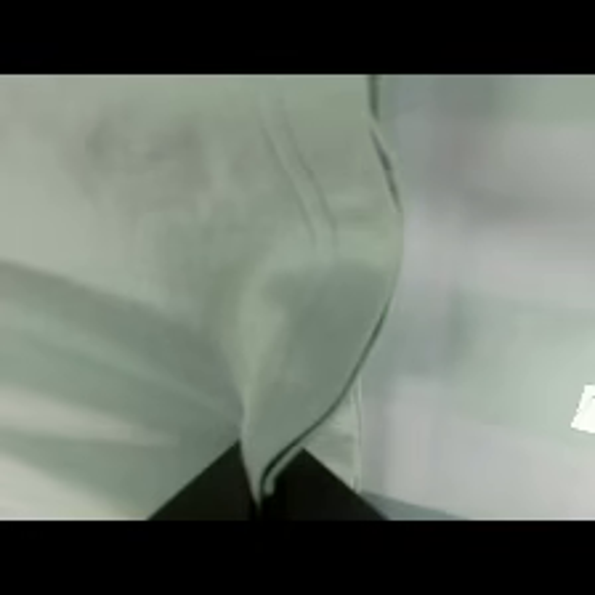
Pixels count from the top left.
distance camera the point at (391, 365)
[inches] -> 7.4
Is the point at (173, 500) at less than 3 inches from the camera? -> no
What's the depth to the point at (564, 357)? [inches] -> 6.4
I'd like to know which is nearer the camera: the point at (402, 434) or the point at (564, 421). -> point at (564, 421)
The point at (405, 468) or the point at (415, 296): which one is farther away from the camera? -> point at (405, 468)
Quick check: how far is the point at (405, 468) from the point at (415, 296)? [inches] -> 2.8
